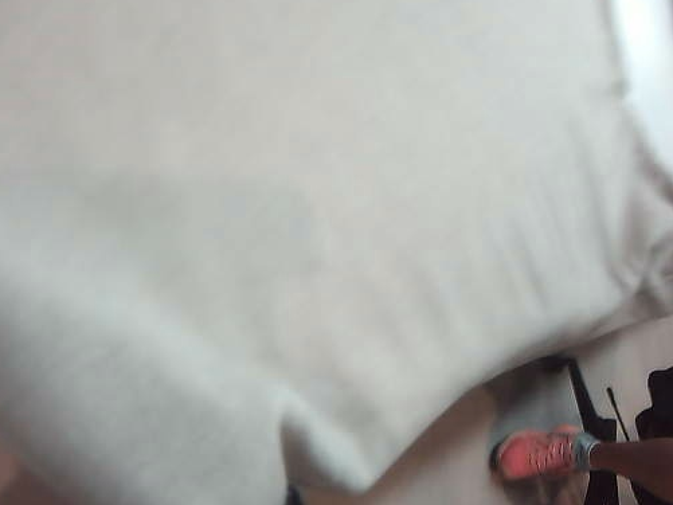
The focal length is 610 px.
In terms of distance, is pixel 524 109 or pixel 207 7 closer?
pixel 207 7

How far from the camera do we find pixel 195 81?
162 millimetres

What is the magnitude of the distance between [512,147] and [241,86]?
0.593 feet

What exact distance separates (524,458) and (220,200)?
66.38 inches

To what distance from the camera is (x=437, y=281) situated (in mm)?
239

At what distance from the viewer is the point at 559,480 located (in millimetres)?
1874

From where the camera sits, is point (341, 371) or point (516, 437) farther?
point (516, 437)

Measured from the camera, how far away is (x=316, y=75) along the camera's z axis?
0.201 metres

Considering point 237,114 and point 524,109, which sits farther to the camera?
point 524,109

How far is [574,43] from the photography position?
1.349ft

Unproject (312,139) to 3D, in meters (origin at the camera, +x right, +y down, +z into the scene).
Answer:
(-0.008, -0.036, 0.194)

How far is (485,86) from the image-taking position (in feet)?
0.980

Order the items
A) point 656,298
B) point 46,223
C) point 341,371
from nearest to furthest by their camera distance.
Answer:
point 46,223 < point 341,371 < point 656,298

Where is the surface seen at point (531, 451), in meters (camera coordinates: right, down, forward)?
(0.530, 0.544, 1.672)

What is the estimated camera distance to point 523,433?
5.673 feet

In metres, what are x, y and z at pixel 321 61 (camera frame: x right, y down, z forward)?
(-0.005, -0.064, 0.204)

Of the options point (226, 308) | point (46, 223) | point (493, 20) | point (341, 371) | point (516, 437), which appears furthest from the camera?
point (516, 437)

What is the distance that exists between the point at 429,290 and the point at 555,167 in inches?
6.38

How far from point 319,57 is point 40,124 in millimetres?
102

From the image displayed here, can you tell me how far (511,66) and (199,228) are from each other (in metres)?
0.231

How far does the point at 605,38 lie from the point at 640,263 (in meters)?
0.174

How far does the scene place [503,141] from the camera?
1.000ft

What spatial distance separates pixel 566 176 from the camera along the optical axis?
36.3cm
